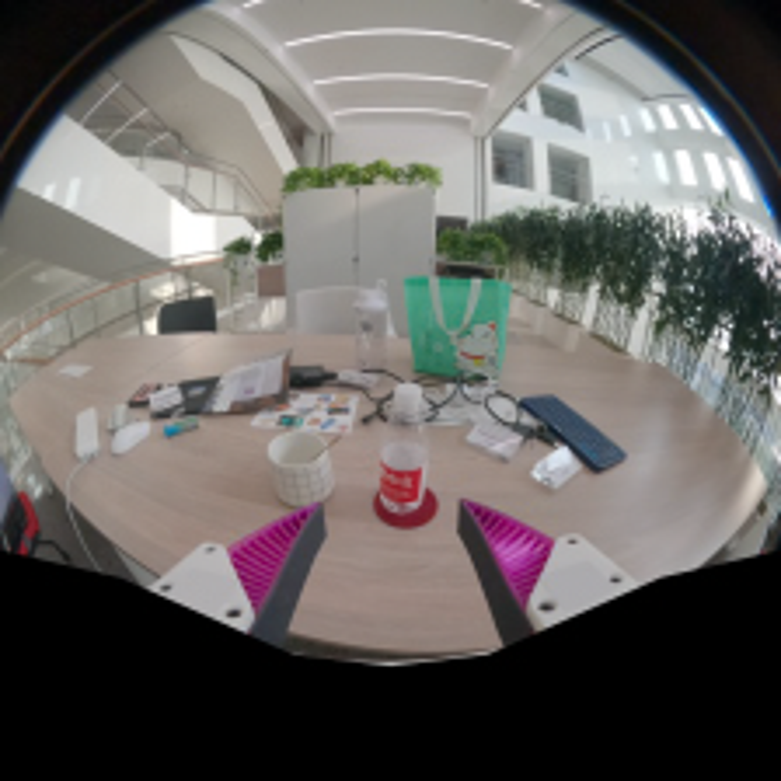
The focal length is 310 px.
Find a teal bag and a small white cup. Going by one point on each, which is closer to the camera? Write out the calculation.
Teal bag: pixel (458, 325), depth ≈ 71.9 cm
Small white cup: pixel (301, 479), depth ≈ 36.7 cm
Compare the depths: 36.7 < 71.9
Closer to the camera: small white cup
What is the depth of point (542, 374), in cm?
83.4
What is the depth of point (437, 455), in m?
0.50
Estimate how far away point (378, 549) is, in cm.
33.1
